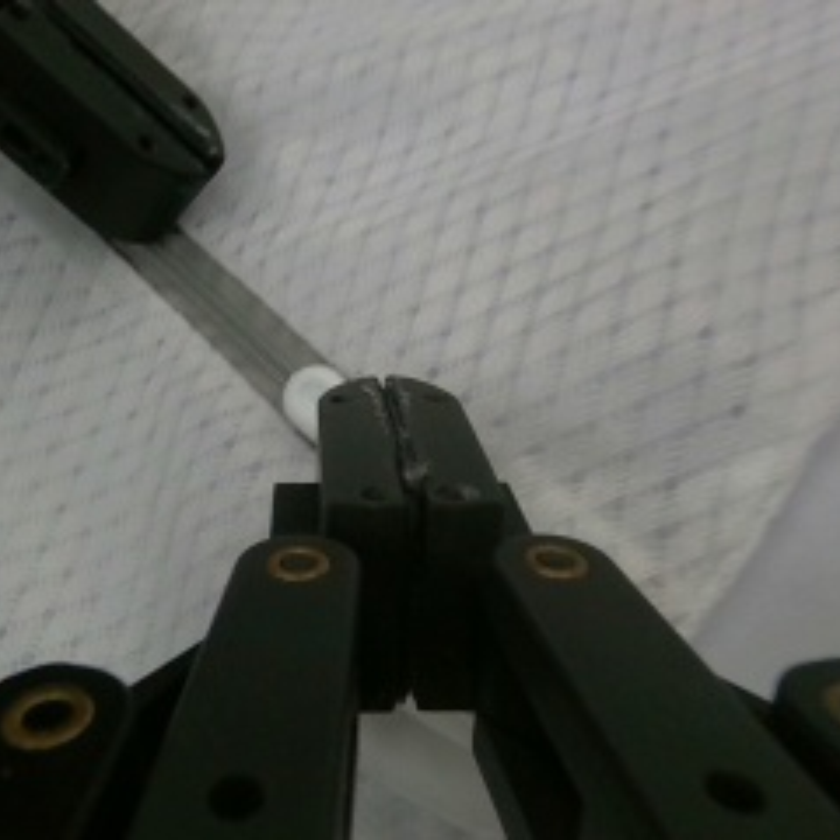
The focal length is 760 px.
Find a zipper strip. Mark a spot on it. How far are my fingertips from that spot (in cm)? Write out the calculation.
Where the fingertips would meet: pixel (398, 463), depth ≈ 11.2 cm
Zipper strip: pixel (218, 306), depth ≈ 14.6 cm
Forward = object depth − fingertip depth = 14.6 − 11.2 = 3.4 cm
Right of the fingertips ≈ -3.2 cm
Down from the fingertips ≈ -2.8 cm
Distance = √(forward² + right² + down²) = √(3.4² + (-3.2)² + (-2.8)²) = 5.4 cm
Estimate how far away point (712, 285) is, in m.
0.123
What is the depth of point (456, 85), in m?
0.153
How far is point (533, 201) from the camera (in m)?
0.137
